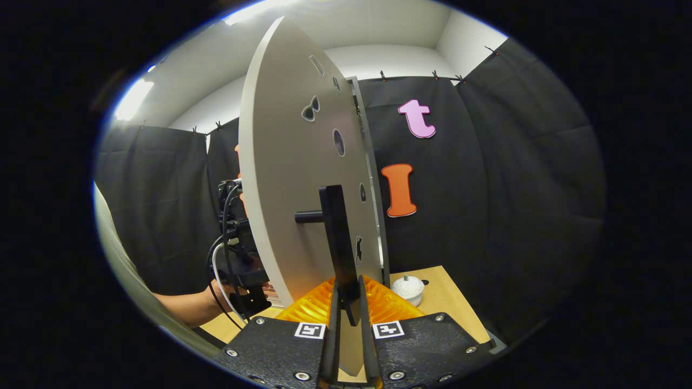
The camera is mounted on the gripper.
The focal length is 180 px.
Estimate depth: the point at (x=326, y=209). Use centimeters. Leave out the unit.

10.0

